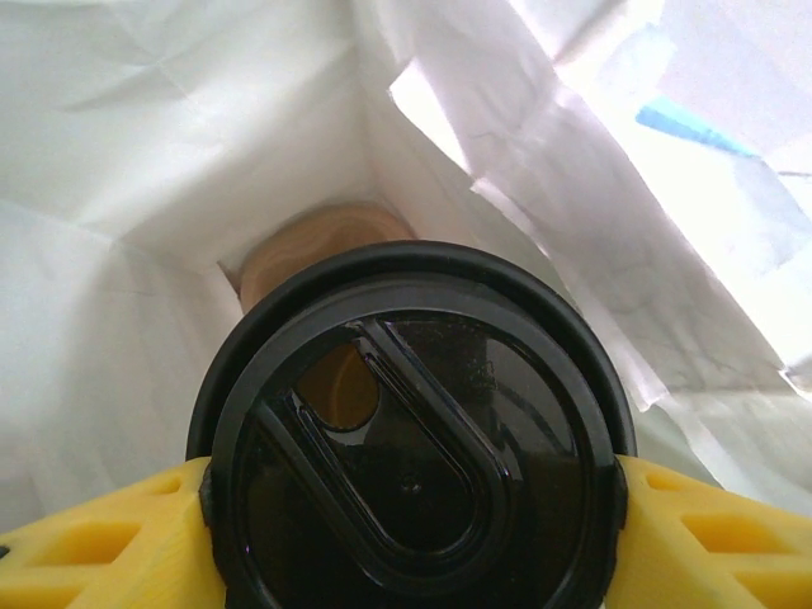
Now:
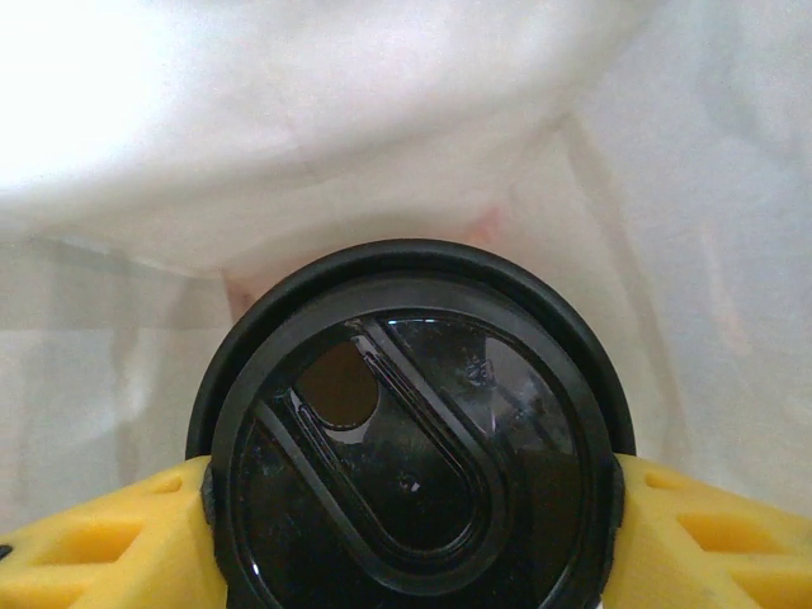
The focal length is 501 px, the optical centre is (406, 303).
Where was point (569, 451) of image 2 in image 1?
moved
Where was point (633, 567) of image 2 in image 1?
on the gripper
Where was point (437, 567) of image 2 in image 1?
moved
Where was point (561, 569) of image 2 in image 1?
moved
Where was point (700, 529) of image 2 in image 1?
on the gripper
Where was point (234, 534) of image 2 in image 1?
on the gripper
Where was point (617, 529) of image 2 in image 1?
on the gripper
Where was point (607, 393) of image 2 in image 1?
on the gripper
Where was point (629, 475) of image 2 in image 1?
on the gripper
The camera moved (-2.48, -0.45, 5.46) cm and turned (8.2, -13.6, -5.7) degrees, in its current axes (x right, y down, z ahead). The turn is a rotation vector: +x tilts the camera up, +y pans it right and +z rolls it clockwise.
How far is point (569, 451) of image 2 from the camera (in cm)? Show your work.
Match in image 1: it moved, so can't triangulate
Depth by eye ≈ 8.6 cm
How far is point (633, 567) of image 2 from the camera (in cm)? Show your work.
Match in image 1: it moves with the camera, so can't triangulate
Depth by eye ≈ 7.8 cm
